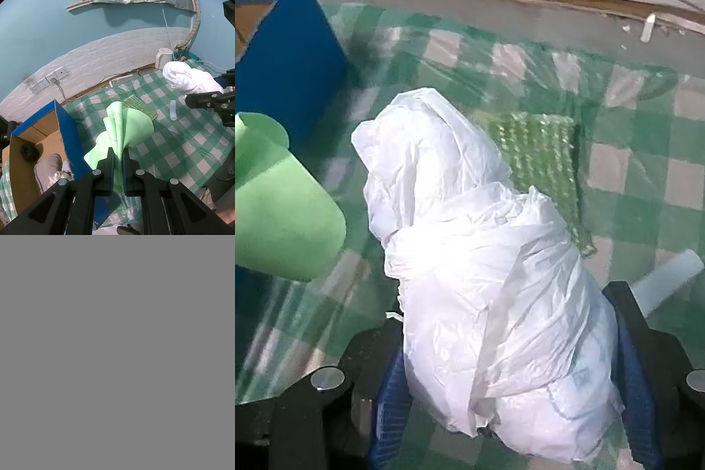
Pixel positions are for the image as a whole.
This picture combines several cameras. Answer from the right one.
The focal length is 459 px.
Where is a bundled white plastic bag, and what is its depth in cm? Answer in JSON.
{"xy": [489, 284], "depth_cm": 8.6}
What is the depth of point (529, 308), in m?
0.09
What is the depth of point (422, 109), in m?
0.10
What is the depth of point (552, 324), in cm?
8.6
